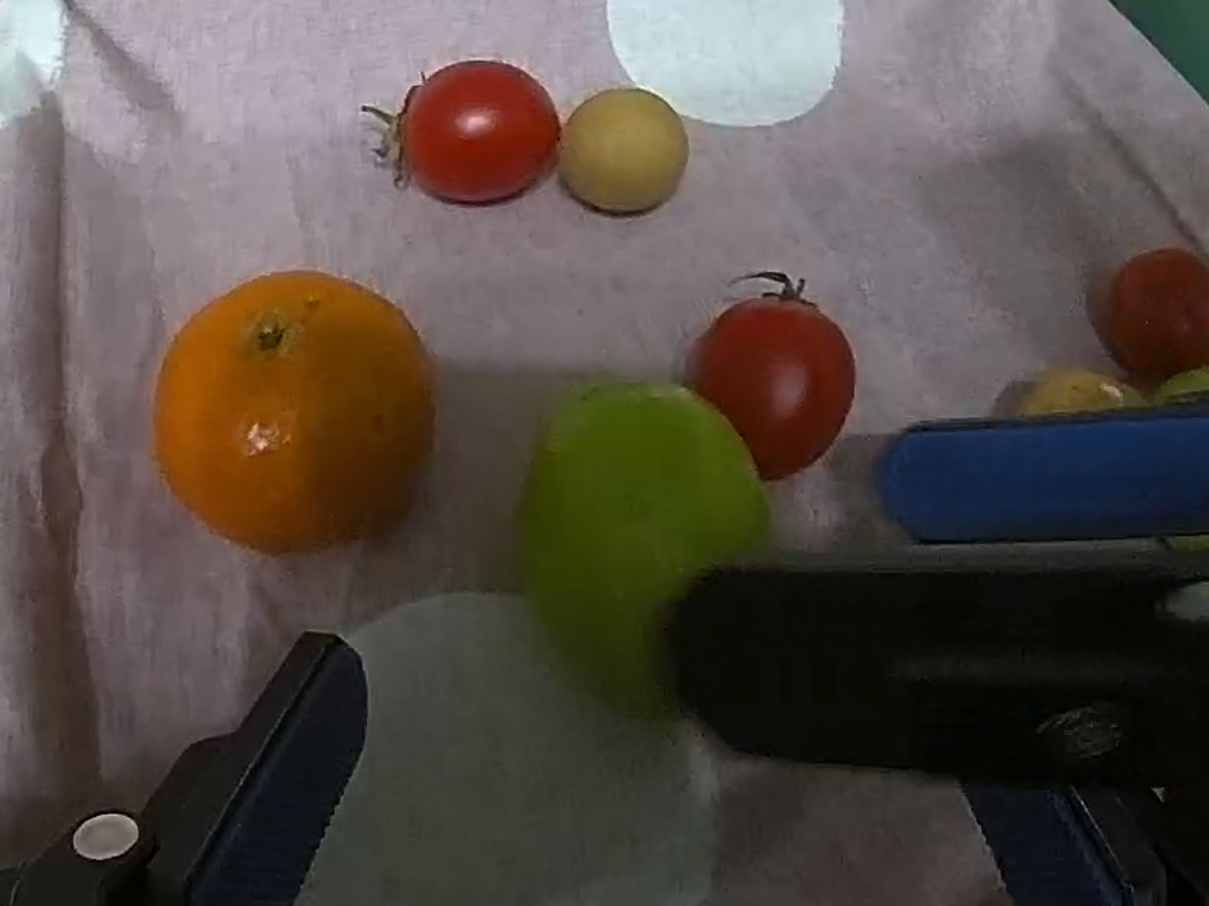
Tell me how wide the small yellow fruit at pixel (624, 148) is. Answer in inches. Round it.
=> 1 in
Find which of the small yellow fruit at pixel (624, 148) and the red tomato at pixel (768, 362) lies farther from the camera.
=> the small yellow fruit
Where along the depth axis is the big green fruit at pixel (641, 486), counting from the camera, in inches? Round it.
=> 5 in
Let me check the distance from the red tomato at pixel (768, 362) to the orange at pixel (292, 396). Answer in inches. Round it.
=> 3 in
